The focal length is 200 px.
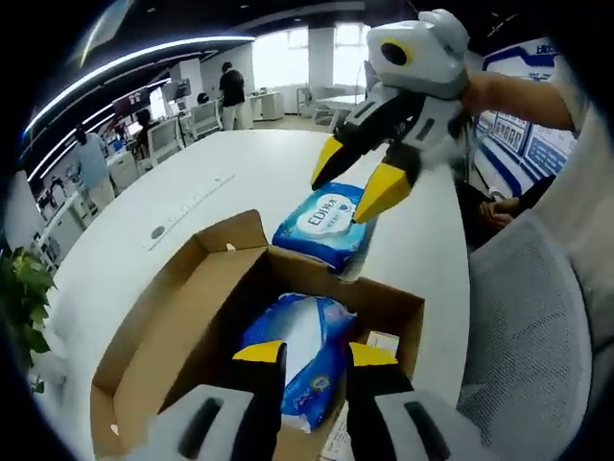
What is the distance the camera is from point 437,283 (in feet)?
0.850

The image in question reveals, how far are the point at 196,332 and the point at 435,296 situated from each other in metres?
0.288

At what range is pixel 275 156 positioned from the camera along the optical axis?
1.839 ft

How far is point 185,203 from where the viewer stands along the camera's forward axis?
0.414 m

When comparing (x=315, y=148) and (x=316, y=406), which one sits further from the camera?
(x=315, y=148)

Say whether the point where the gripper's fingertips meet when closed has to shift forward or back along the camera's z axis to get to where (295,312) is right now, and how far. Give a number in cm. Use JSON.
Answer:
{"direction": "forward", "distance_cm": 5.6}

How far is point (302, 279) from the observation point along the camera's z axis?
193mm

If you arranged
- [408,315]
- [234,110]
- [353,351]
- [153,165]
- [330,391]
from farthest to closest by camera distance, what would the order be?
1. [234,110]
2. [153,165]
3. [408,315]
4. [330,391]
5. [353,351]

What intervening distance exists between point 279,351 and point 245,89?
17.268 feet

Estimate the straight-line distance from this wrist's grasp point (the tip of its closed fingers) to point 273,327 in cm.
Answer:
6.3

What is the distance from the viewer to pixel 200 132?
223.1cm

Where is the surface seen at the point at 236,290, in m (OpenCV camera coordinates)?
(-0.069, 0.035, 0.162)

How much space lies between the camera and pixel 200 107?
194.4cm

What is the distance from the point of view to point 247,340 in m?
0.163

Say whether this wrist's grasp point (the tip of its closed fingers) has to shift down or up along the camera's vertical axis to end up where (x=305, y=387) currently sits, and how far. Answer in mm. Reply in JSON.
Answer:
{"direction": "down", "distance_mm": 58}

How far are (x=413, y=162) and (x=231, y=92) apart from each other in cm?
340.9

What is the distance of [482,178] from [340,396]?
10.839 feet

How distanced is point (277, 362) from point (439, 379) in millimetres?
209

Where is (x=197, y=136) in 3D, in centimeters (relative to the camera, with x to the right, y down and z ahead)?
(-175.5, -166.0, 224.1)

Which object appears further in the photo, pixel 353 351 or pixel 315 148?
pixel 315 148

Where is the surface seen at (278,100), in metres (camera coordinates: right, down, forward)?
(-0.834, -3.272, 3.481)

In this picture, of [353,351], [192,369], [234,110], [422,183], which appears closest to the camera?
[353,351]

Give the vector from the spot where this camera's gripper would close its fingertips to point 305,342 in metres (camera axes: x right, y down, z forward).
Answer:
(-0.007, 0.027, 0.035)

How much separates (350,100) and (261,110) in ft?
9.463

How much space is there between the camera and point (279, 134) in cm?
73.3

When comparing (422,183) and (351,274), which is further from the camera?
(422,183)

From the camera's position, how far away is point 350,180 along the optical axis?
449 mm
